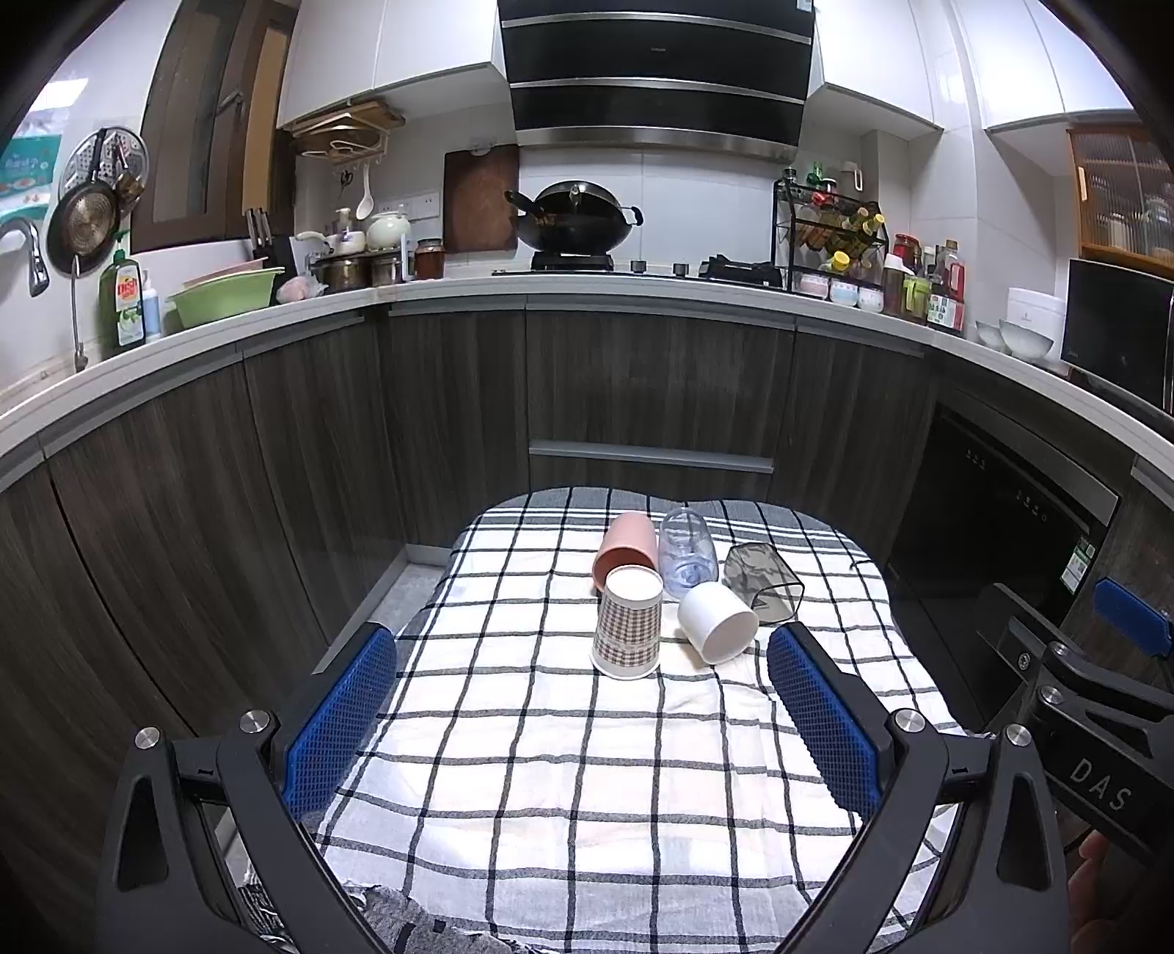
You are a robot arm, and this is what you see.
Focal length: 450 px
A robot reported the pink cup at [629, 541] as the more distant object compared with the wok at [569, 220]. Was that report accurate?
no
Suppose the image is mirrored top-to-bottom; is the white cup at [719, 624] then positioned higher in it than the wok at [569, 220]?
yes
